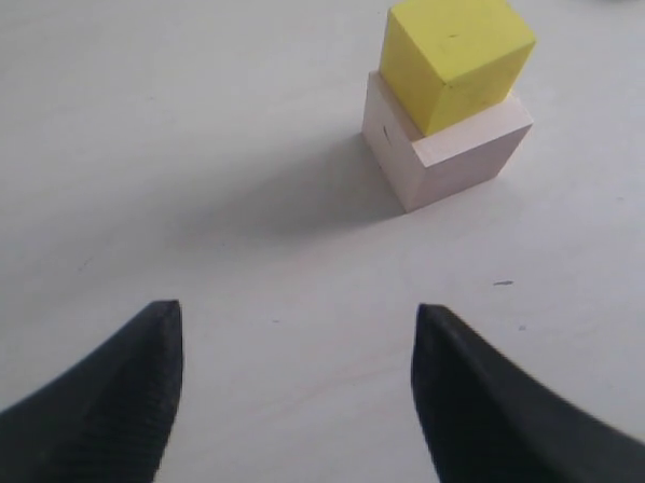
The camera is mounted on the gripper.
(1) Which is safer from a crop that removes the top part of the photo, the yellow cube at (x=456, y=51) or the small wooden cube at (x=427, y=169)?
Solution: the small wooden cube
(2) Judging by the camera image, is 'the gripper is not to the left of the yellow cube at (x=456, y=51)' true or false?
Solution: false
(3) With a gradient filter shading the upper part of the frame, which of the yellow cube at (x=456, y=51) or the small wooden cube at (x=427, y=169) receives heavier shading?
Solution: the yellow cube
